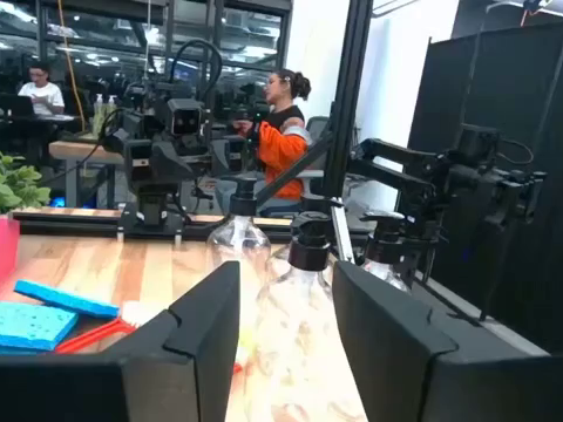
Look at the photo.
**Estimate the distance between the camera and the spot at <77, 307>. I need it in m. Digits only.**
0.41

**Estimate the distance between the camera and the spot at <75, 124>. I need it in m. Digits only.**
4.00

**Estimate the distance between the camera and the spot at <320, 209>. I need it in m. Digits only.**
0.82

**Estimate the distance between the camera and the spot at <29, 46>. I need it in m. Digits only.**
3.79

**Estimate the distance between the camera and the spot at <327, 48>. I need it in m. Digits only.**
4.58

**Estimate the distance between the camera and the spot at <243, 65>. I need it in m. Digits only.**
4.66

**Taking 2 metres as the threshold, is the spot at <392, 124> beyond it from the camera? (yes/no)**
Yes

